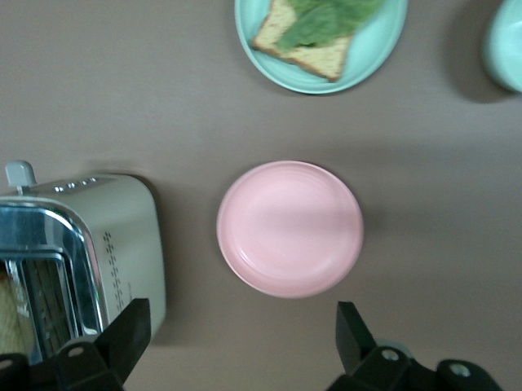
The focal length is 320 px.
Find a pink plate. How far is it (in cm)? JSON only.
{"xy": [290, 219], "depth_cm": 45.5}
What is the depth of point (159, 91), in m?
0.427
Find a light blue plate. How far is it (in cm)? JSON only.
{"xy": [373, 41], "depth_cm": 38.7}
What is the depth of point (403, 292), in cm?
46.9
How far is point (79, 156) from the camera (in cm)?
45.4
